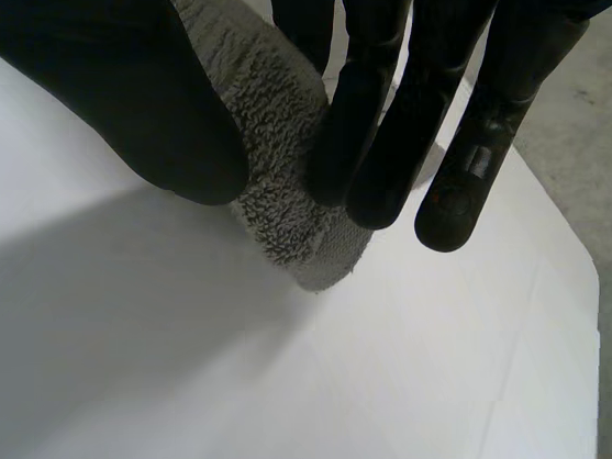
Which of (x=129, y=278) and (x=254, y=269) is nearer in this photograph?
(x=129, y=278)

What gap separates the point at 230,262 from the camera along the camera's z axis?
22.1 cm

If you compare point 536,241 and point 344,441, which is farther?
point 536,241

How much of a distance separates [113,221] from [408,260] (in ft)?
0.680

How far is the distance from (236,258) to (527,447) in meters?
0.261

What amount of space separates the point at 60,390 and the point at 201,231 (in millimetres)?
94

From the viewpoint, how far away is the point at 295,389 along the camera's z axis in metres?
0.210

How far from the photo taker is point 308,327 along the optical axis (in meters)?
0.232

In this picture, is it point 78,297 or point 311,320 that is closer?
point 78,297

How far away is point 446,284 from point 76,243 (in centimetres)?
26.3

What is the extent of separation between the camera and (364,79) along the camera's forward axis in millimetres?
135

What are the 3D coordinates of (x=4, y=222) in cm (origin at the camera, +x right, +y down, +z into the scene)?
(-11.5, -0.3, 16.6)

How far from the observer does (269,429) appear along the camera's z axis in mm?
193

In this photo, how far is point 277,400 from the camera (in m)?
0.202

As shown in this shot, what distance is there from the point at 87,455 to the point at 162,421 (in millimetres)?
28

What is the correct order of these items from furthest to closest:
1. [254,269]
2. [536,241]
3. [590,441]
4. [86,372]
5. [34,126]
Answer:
[536,241] → [590,441] → [254,269] → [34,126] → [86,372]

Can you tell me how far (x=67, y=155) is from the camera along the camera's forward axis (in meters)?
0.194

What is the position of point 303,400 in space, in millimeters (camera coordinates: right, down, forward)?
(-1, 84, 210)

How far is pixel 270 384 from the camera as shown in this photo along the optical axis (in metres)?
0.203

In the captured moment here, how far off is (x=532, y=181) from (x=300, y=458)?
1.857ft

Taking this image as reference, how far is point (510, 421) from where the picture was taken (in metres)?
0.310

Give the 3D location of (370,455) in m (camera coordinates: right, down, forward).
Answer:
(0.034, 0.117, 0.220)

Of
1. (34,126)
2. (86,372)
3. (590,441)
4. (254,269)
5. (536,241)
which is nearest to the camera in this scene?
(86,372)
